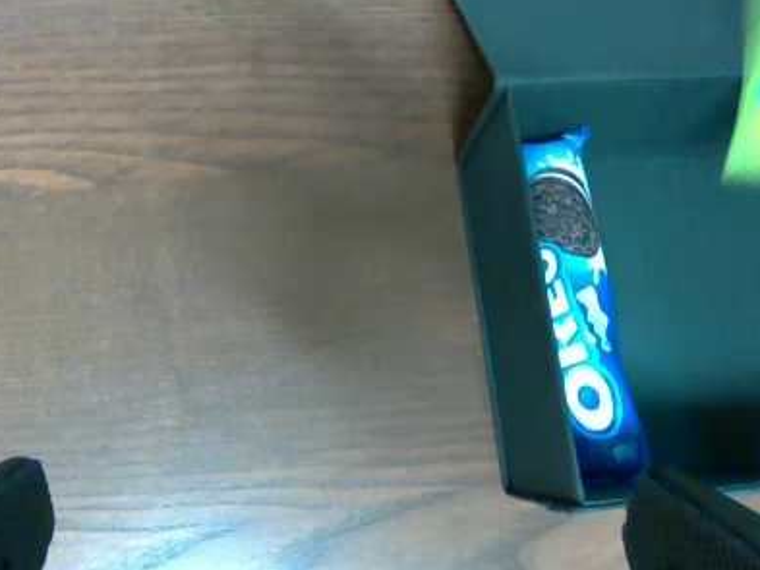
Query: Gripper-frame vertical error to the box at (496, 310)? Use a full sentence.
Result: For the arm to point straight at the box at (496, 310), its up/down shift in the tool frame is 8.3 cm down.
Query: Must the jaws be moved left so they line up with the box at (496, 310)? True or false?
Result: false
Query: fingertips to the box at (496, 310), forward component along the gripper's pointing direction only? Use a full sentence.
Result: Counting only the direction the gripper points, the box at (496, 310) is ahead of the jaw tips by 20.2 cm.
